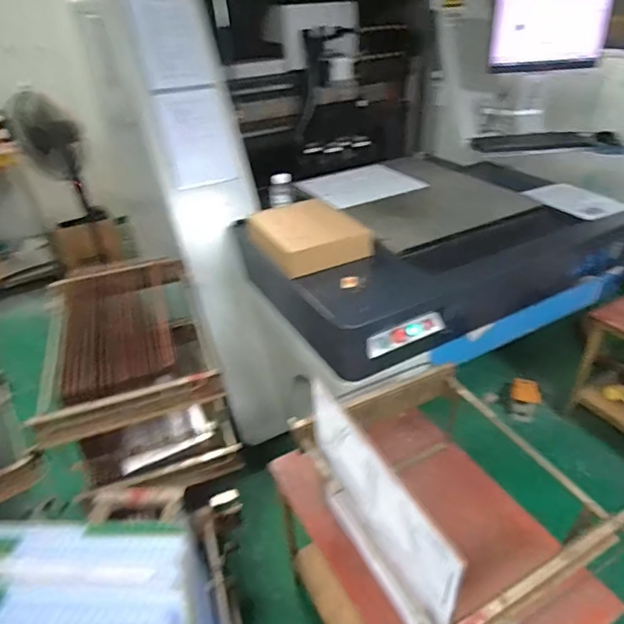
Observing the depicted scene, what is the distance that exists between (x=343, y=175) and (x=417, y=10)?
31.35 inches

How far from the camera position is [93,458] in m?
1.169

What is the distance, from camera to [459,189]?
2.021 m

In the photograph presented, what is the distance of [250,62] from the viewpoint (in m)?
1.862

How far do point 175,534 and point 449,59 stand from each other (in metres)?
2.063

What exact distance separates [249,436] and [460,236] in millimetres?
1064

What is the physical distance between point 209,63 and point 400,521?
148.9 cm

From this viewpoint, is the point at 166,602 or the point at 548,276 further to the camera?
the point at 548,276

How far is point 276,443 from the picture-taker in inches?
67.79

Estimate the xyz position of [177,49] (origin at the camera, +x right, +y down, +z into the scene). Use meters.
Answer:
(-0.428, -0.834, 1.522)

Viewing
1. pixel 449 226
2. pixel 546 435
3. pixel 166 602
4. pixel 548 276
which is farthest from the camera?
pixel 449 226

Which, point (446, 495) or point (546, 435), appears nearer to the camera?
point (446, 495)

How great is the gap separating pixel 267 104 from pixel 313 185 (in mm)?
383

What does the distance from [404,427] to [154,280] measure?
85.1cm

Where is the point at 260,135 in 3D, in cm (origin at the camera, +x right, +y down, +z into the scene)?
(-21.4, -74.0, 200.3)

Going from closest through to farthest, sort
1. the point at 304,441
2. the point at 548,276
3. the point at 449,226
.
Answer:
1. the point at 304,441
2. the point at 548,276
3. the point at 449,226

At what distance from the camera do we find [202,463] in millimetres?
1224

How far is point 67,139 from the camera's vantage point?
2.492 meters

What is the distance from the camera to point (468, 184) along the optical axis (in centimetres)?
201.0

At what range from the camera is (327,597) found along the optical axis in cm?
123.8

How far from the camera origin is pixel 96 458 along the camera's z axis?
46.22 inches

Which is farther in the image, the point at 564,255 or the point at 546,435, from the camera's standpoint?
the point at 546,435

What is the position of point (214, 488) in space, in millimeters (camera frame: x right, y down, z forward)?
(-276, 502, 1334)
